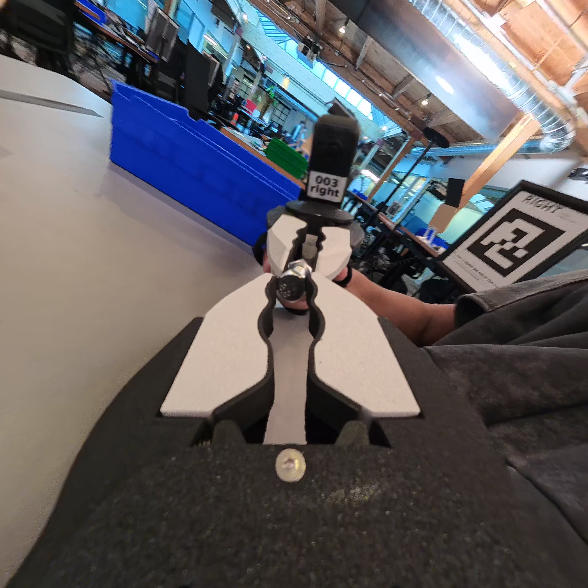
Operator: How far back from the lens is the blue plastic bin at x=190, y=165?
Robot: ~36 cm
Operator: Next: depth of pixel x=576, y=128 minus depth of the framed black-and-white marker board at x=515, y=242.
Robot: ~229 cm
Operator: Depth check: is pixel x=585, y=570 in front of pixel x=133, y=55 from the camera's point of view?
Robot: yes
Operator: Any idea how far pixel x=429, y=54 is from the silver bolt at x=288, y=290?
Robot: ~469 cm
